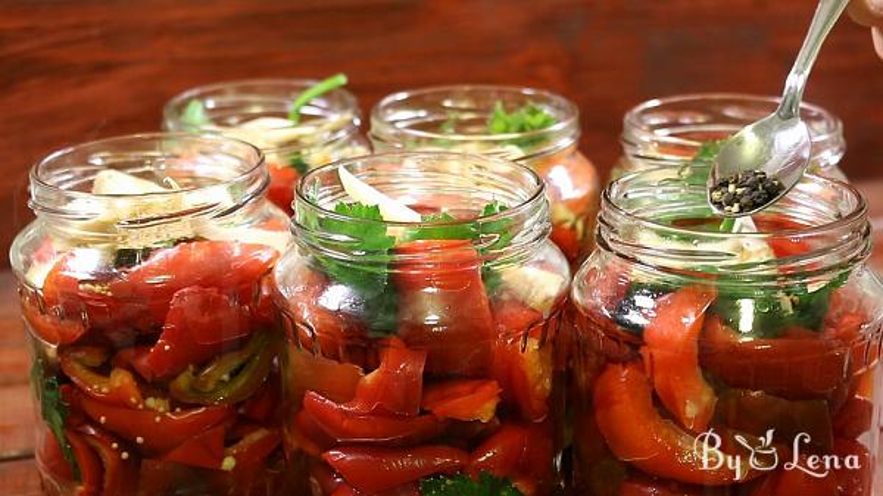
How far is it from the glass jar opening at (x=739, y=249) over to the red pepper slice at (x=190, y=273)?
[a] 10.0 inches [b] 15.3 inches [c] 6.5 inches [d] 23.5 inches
c
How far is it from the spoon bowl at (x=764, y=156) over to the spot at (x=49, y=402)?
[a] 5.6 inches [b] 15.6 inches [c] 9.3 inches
c
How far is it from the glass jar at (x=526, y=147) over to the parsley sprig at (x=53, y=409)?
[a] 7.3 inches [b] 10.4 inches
a
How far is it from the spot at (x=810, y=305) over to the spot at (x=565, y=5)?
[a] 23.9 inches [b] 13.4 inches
b
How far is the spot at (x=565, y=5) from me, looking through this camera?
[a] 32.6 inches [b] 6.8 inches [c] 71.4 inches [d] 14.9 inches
a
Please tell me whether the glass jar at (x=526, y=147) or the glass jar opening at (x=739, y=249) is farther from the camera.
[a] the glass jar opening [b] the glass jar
b
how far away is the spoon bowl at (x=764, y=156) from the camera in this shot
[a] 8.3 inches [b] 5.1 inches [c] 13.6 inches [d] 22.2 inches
d
